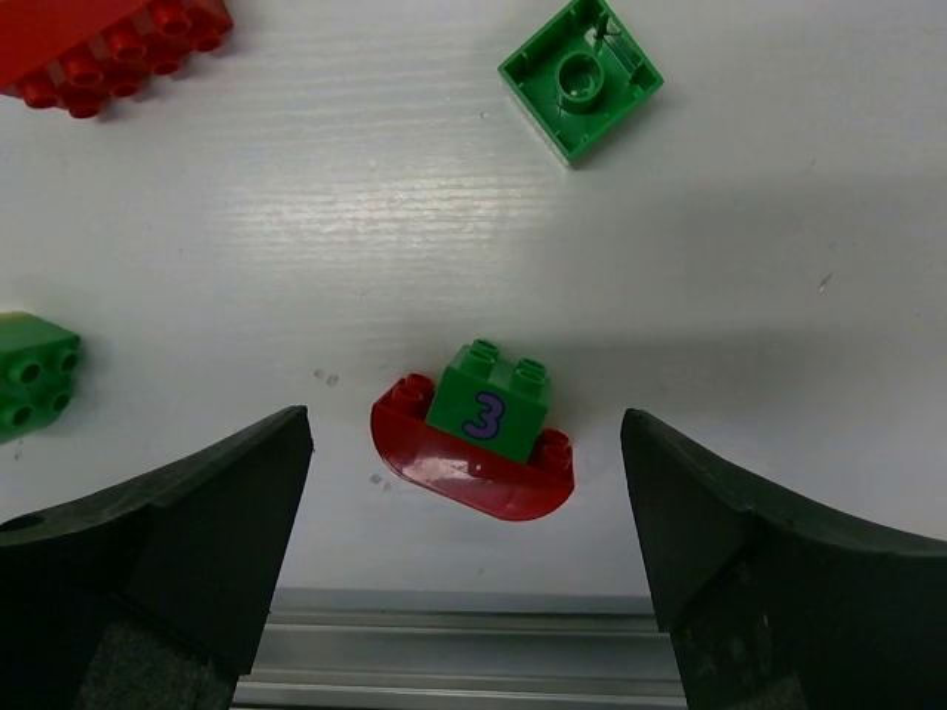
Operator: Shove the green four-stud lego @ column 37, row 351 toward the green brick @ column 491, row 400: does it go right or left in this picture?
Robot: Right.
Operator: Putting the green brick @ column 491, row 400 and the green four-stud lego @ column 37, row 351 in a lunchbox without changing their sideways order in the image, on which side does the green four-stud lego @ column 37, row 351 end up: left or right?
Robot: Left.
